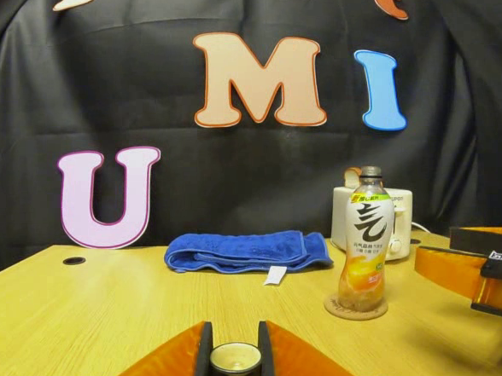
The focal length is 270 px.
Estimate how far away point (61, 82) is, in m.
0.578
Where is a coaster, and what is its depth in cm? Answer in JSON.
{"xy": [335, 309], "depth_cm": 30.5}
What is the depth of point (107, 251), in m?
0.606
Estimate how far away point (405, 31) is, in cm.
59.9
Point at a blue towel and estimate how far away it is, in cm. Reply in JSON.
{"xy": [228, 253], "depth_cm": 52.1}
